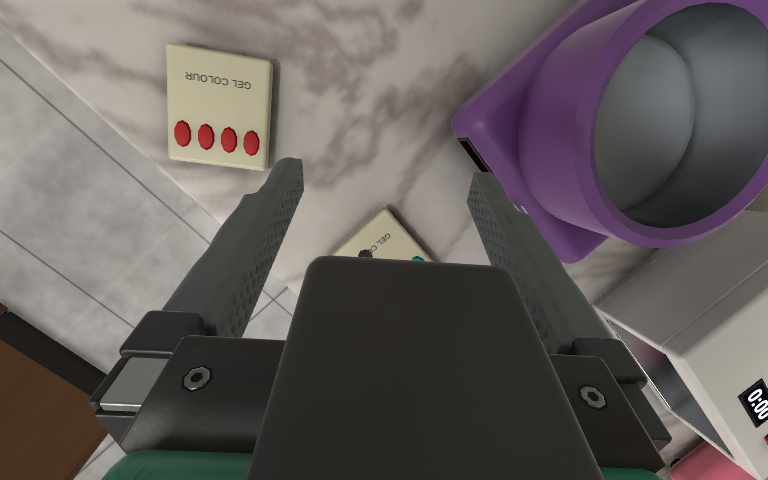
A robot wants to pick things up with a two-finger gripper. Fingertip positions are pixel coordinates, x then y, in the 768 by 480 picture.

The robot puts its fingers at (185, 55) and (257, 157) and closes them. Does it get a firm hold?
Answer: No

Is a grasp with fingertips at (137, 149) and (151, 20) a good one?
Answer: No

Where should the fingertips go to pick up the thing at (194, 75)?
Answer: [[158, 102], [284, 120]]

